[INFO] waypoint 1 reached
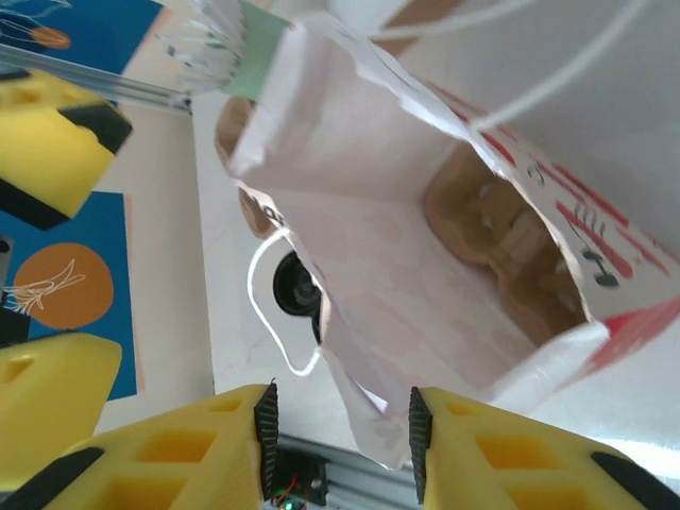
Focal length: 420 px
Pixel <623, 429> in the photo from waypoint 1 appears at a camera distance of thirty-three centimetres.
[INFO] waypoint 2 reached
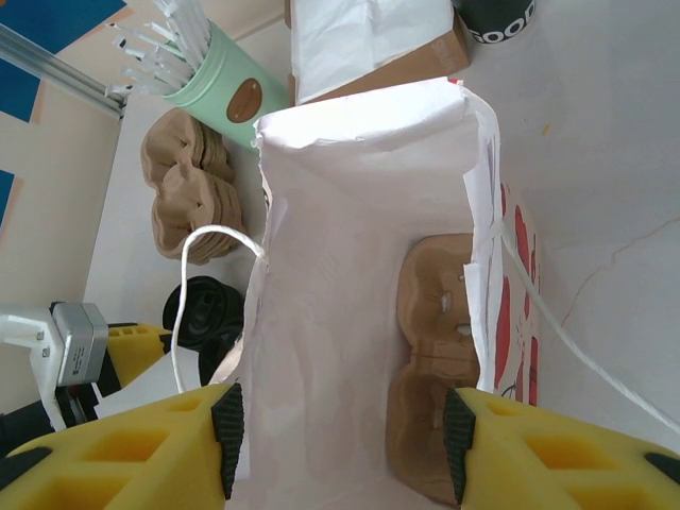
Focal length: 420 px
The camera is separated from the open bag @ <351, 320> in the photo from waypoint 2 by thirty-two centimetres.
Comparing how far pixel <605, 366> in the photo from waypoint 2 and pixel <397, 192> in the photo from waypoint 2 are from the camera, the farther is pixel <605, 366> in the photo from waypoint 2.
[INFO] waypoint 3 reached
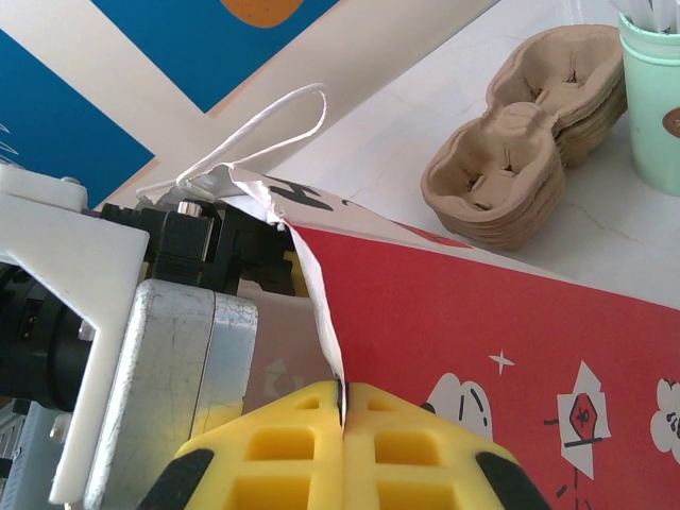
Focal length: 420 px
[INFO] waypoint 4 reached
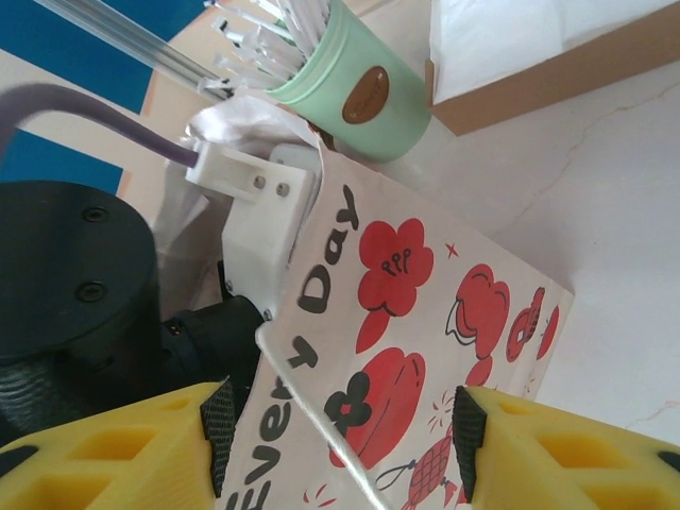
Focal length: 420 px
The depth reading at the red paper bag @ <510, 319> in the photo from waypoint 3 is thirteen centimetres.
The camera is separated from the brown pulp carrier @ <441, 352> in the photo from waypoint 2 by thirty-five centimetres.
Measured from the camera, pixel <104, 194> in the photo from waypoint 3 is seventy-nine centimetres away.
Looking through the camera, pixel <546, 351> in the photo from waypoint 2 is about thirty-five centimetres away.
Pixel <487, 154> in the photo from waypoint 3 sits forty-one centimetres from the camera.
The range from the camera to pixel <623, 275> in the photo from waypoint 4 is twenty-eight centimetres.
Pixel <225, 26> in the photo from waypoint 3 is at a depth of sixty-five centimetres.
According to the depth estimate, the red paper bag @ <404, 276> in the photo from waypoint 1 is thirty-three centimetres from the camera.
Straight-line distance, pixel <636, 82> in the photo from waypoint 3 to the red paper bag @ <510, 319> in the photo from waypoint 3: twenty-seven centimetres.
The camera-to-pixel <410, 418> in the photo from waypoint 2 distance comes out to thirty-five centimetres.
